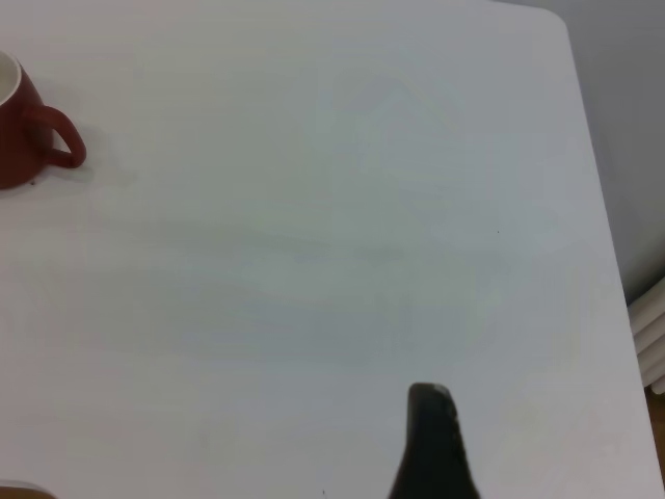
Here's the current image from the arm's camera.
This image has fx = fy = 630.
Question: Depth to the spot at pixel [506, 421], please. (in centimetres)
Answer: around 47.9cm

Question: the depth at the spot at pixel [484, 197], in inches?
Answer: around 23.0in

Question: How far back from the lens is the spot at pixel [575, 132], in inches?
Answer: around 25.0in

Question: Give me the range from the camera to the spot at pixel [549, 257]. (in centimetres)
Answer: around 55.7cm

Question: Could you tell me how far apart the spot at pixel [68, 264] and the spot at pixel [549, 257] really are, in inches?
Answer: around 15.9in

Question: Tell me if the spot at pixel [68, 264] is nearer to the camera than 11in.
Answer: nope

